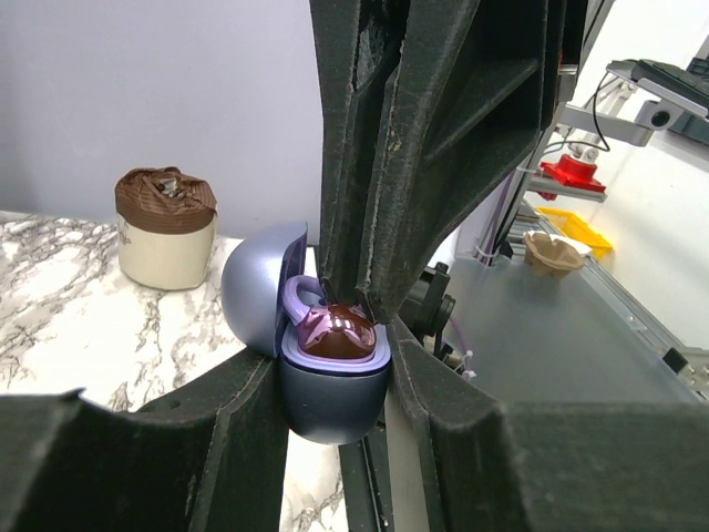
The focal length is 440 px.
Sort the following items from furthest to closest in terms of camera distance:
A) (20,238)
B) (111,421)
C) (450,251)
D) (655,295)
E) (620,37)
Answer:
(655,295) → (620,37) → (20,238) → (450,251) → (111,421)

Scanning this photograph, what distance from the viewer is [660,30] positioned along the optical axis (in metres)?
1.915

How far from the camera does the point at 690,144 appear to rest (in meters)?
2.098

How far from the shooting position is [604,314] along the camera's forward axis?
74.9 cm

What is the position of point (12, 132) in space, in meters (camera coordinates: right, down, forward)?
(-0.478, -0.192, 0.595)

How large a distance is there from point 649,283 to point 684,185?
509mm

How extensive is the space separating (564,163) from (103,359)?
1.316 meters

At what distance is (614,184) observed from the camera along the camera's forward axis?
8.541ft

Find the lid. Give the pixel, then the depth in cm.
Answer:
[257,290], 9.3 cm

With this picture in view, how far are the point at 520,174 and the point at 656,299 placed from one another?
77.33 inches

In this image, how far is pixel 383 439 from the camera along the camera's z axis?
43.9 cm

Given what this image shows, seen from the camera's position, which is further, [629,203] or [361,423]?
[629,203]

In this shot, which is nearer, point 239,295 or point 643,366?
point 239,295

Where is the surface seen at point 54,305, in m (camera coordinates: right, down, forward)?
(-0.340, 0.038, 0.482)

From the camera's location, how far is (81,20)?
53.3 cm

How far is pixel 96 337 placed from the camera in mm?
460

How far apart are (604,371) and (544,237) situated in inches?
12.19

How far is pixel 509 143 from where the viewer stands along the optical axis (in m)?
0.127
